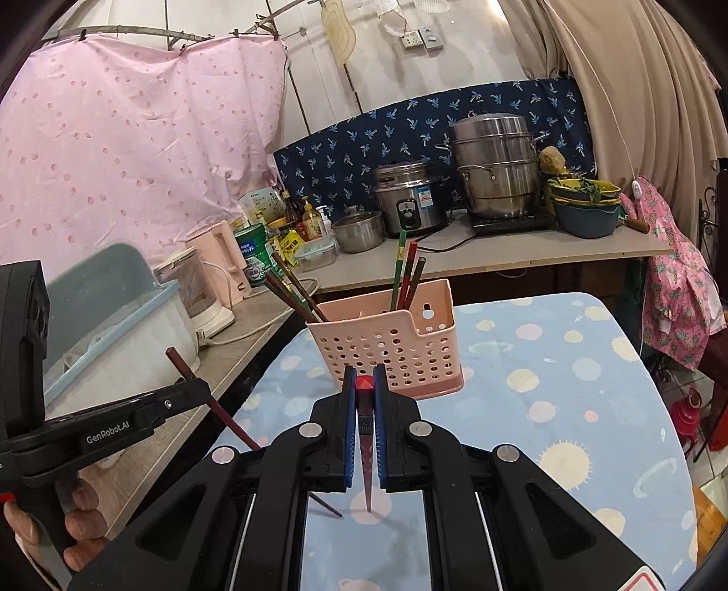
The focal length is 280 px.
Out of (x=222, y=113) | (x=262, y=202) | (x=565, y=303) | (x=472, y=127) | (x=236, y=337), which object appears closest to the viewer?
(x=565, y=303)

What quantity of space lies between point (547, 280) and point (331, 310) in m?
0.66

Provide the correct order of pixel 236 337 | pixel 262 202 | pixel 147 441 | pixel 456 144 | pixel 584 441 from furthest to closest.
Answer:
pixel 262 202 > pixel 456 144 > pixel 236 337 > pixel 147 441 > pixel 584 441

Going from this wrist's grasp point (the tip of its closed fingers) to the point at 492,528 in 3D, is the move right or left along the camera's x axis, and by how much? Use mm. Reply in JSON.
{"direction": "right", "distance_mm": 31}

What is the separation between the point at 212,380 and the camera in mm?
454

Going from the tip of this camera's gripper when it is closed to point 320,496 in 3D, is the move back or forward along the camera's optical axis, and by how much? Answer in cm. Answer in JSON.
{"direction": "forward", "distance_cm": 14.9}

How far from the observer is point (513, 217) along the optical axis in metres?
0.75

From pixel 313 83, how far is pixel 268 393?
1.40 m

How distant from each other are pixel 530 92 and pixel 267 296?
1272mm

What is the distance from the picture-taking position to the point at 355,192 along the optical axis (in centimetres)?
124.9

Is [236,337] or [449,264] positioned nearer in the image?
[236,337]

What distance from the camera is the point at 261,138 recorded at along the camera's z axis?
3.501 ft

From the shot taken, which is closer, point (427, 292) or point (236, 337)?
point (427, 292)

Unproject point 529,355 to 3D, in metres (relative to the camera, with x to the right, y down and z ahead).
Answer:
(0.252, 0.077, 0.378)

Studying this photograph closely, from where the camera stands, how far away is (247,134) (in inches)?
38.61

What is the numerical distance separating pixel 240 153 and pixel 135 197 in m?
0.56

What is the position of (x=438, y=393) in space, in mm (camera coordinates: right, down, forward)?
(102, 125, 375)

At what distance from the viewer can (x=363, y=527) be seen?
23.2 centimetres

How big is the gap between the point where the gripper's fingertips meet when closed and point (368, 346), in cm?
22.9

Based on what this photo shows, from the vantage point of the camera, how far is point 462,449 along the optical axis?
0.220 feet

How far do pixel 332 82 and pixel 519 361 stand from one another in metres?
1.40

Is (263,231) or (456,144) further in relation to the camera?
(263,231)

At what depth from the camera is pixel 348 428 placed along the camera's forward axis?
0.266 feet

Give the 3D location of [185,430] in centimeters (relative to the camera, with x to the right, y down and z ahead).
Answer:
(-28.9, 20.0, 35.0)

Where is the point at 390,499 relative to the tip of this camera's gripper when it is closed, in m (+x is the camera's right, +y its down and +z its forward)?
(0.026, 0.178, 0.127)

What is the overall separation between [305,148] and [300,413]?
3.911 ft

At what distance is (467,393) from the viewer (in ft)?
1.19
